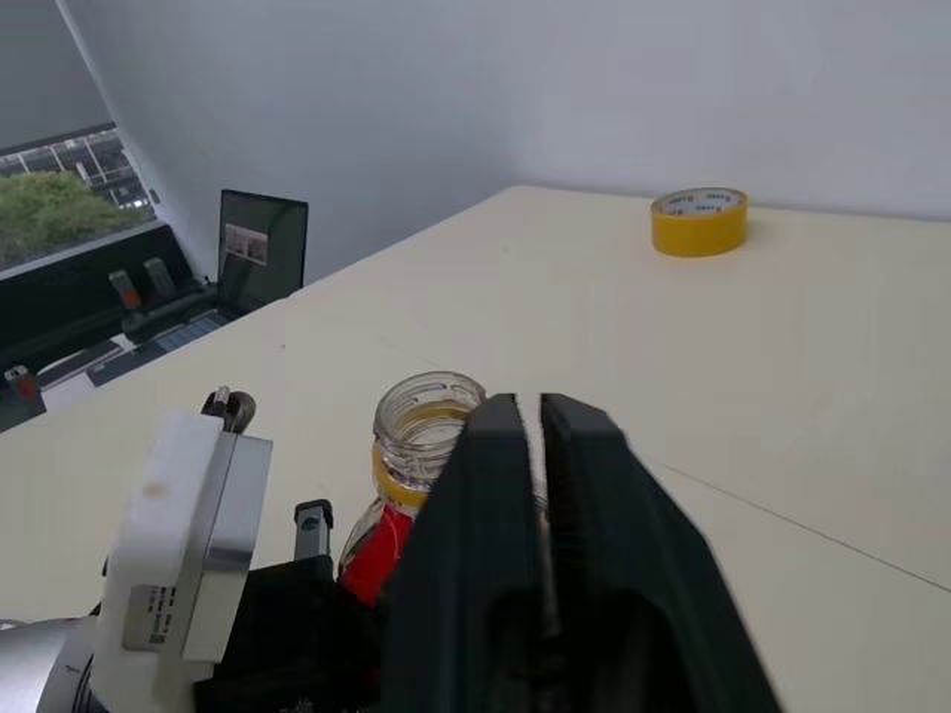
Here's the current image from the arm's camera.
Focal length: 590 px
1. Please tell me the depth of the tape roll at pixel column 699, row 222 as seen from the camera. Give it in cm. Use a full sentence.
The camera sees the tape roll at pixel column 699, row 222 at a depth of 55.8 centimeters.
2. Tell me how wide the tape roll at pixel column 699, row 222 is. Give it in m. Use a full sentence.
A grasp on the tape roll at pixel column 699, row 222 requires a jaw opening of about 0.087 meters.
